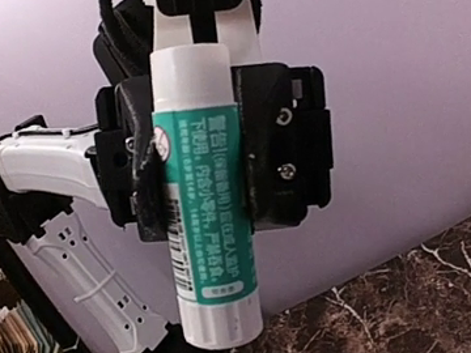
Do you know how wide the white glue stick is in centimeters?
Roughly 2.0cm

